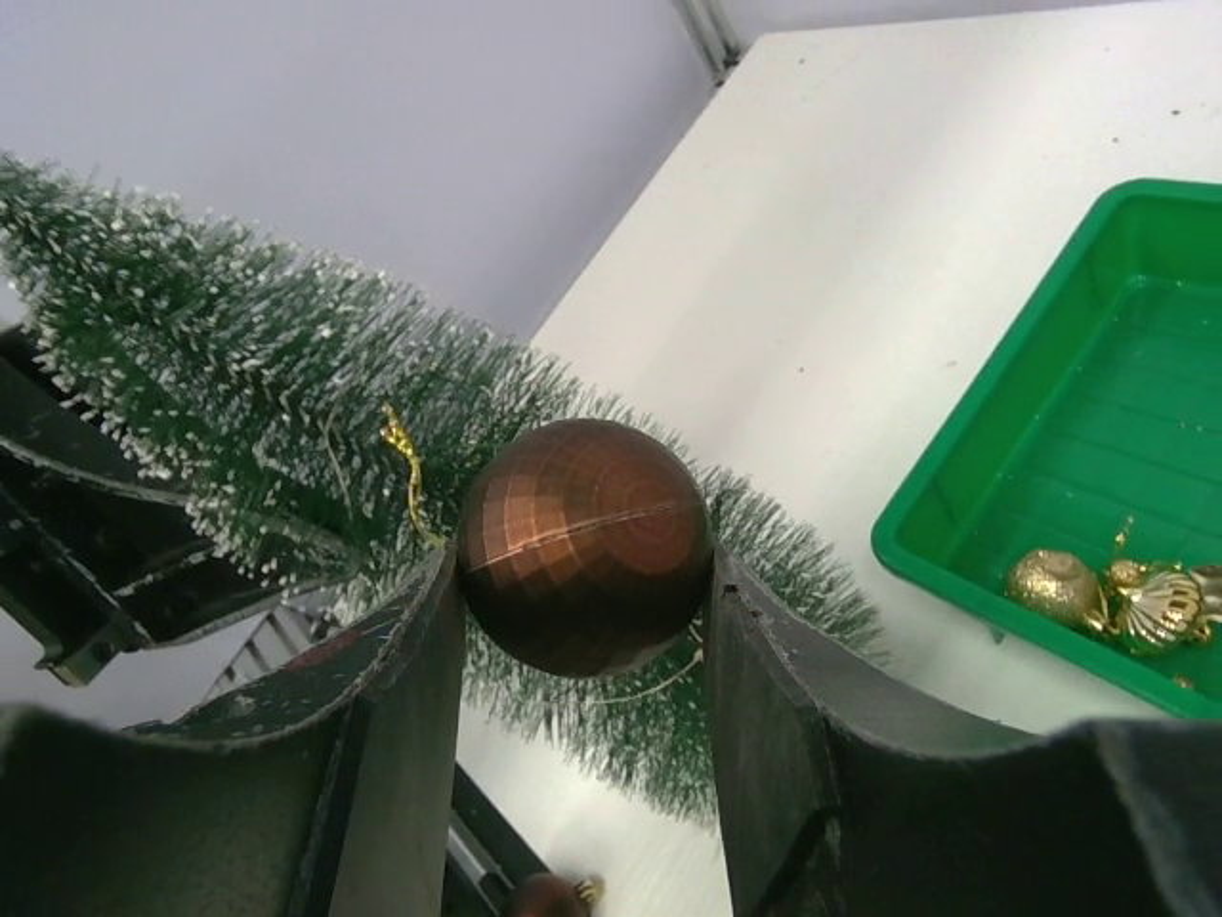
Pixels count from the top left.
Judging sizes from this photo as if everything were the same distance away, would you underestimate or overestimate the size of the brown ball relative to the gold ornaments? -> overestimate
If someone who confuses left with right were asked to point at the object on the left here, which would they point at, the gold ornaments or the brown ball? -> the gold ornaments
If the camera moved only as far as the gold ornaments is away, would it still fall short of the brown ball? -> no
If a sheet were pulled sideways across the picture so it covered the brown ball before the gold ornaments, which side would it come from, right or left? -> left
